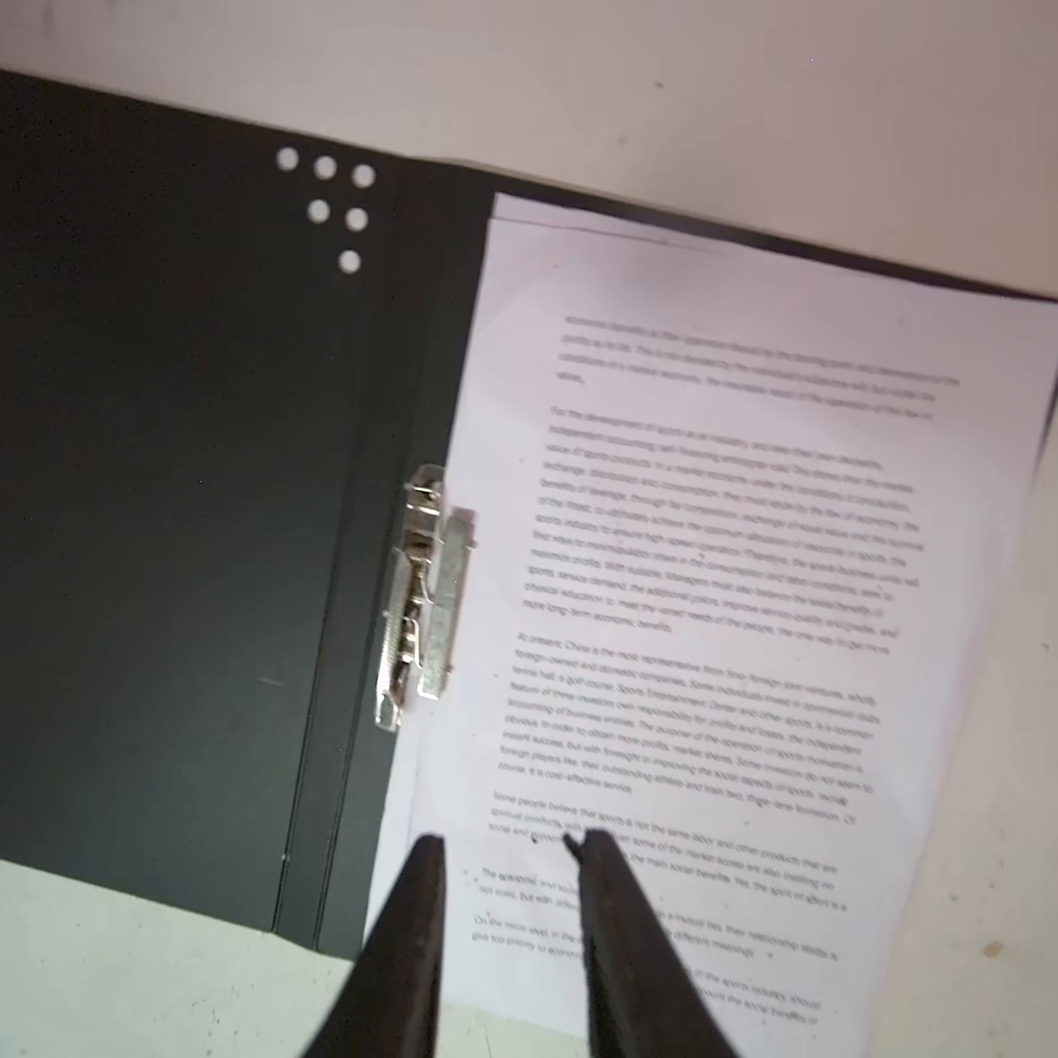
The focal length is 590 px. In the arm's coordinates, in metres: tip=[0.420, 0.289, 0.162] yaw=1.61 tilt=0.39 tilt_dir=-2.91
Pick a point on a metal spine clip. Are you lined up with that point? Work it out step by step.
Metal spine clip: at (428, 563)
Going straight down, the gripper lands at: (530, 627)
Gap right in the image ≈ -0.041 m
Gap up in the image ≈ 0.025 m
Image right, in the arm's axes = (cos(yaw), sin(yaw)) = (cos(1.61), sin(1.61)) = (-0.039, 0.999)
Image up, in the arm's axes = (-sin(yaw), cos(yaw)) = (-0.999, -0.039)
Move = gap right × image right + gap up × image up = -0.041 × (-0.039, 0.999) + 0.025 × (-0.999, -0.039) = (-0.023, -0.042) m
New position = tip + move = (0.420, 0.289) + (-0.023, -0.042) = (0.397, 0.247) m
Distance to move = √((-0.023)² + (-0.042)²) = 0.048 m
Lined up (within 0.02 m)? 0.048 ≥ 0.02, so no
